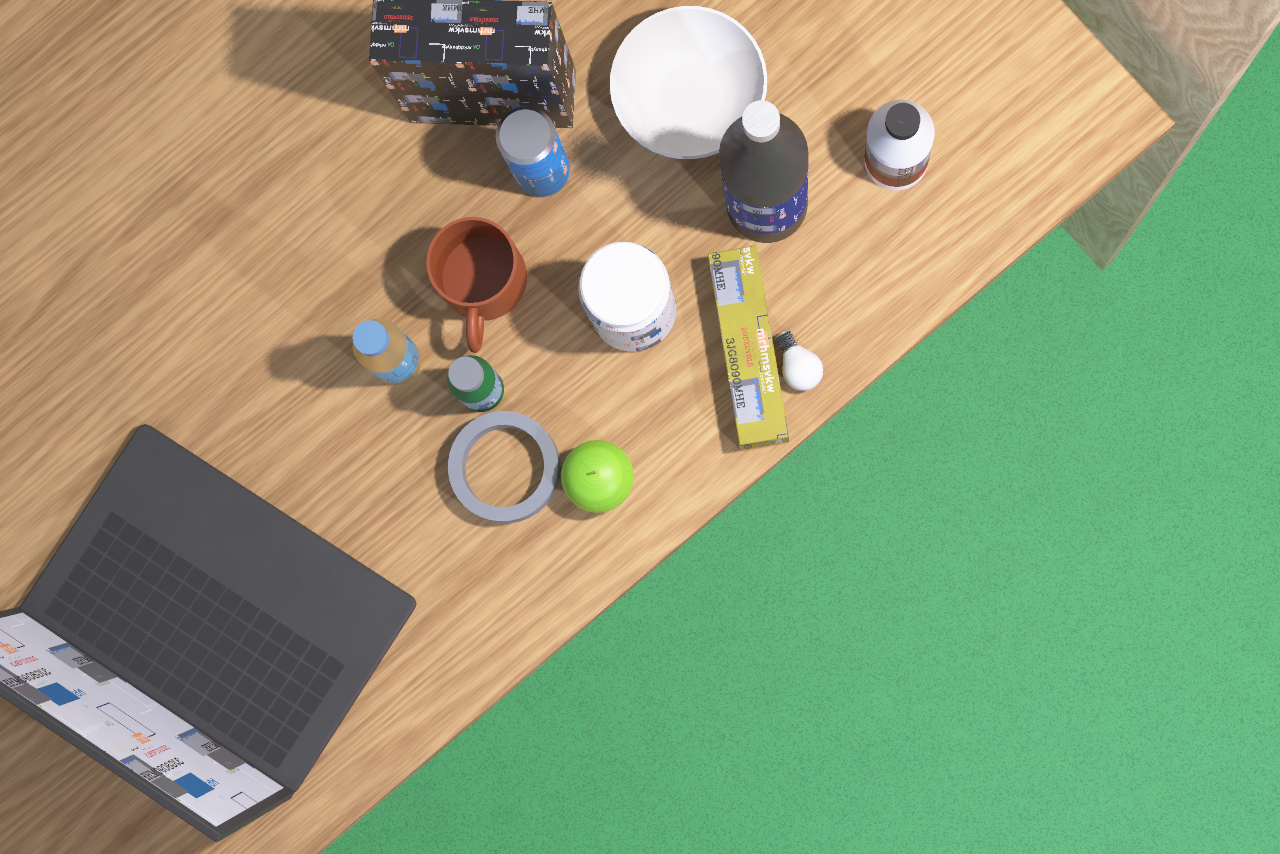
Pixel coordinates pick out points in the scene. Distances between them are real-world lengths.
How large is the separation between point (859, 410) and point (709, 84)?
0.854m

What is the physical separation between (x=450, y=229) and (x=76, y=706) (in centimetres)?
53.5

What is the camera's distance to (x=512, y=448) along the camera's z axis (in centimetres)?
206.8

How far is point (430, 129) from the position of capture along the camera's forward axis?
2.112 m

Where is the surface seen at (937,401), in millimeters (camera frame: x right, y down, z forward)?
(381, -33, 2857)

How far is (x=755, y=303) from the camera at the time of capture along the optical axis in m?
2.028

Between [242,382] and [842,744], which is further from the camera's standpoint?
[842,744]

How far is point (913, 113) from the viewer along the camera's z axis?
1.935 m

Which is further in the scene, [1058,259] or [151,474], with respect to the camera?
[1058,259]

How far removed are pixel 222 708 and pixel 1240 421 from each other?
1.409 metres

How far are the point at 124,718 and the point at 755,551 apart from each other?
1.078m

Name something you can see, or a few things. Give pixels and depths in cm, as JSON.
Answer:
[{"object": "bulb", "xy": [799, 363], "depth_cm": 202.2}, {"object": "box", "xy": [472, 59], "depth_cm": 190.1}]

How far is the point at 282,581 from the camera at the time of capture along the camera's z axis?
2.056 meters

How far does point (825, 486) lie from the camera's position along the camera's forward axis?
285.4cm

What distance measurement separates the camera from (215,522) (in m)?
2.067

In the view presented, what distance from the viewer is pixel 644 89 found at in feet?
6.865

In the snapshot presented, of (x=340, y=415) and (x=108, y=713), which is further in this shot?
(x=340, y=415)

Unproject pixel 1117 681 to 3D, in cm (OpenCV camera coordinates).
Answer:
(59.8, 31.9, 279.7)
